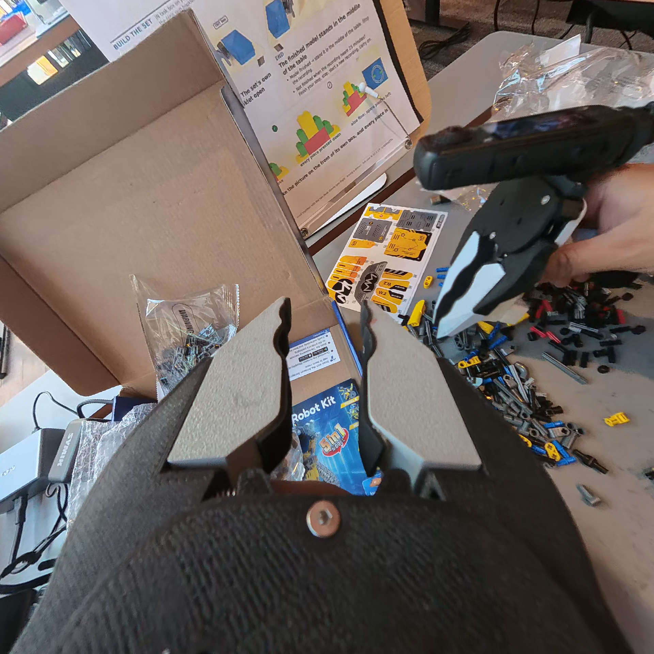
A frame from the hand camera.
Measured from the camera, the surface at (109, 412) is 42.9 centimetres away.
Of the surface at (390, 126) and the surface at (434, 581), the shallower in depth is the surface at (434, 581).
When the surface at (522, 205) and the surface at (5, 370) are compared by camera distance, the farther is the surface at (5, 370).
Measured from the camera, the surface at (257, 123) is 31.7 centimetres away.
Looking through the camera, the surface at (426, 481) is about 6.3 centimetres away.
